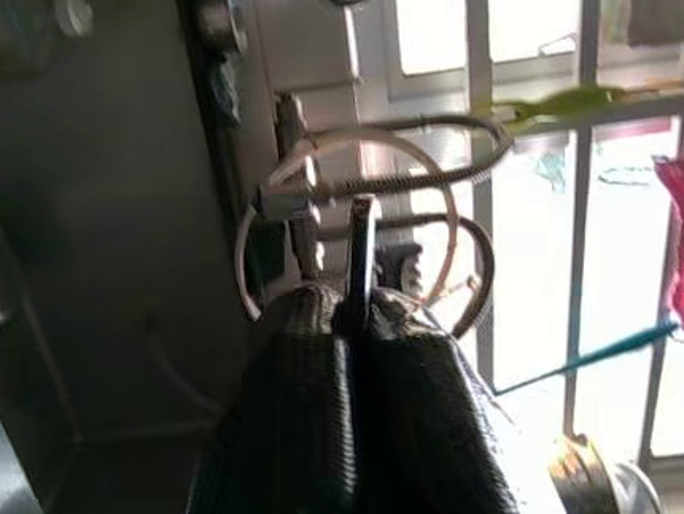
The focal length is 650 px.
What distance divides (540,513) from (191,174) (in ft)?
1.809

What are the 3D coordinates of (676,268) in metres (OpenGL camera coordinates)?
(0.381, -0.013, -0.750)

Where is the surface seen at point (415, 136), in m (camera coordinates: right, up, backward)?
(0.070, 0.117, -0.626)

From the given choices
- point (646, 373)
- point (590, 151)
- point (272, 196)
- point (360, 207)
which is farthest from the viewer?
point (646, 373)

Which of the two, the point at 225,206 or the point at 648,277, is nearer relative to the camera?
the point at 225,206

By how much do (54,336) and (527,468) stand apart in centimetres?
66.1

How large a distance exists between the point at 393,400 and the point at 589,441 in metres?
0.769

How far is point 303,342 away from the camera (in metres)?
0.073

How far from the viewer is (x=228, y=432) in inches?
2.55

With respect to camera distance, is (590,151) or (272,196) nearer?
(272,196)

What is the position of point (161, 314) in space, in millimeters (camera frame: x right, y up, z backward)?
(-186, -59, -640)

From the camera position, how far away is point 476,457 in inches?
2.40

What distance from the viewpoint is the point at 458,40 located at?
0.645m

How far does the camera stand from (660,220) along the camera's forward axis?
74.3 cm

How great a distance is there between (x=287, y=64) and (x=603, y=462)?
0.550m

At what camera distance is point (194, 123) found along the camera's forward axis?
558 millimetres

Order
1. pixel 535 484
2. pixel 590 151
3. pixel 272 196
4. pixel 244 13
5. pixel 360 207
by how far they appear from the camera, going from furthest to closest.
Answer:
pixel 590 151 → pixel 244 13 → pixel 272 196 → pixel 360 207 → pixel 535 484

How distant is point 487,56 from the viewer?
634mm

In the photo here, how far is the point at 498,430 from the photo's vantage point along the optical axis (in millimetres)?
65

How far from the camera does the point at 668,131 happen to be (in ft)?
2.249

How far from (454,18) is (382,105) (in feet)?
0.356

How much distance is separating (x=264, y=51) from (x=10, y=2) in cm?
22.5

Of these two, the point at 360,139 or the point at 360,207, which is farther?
the point at 360,139
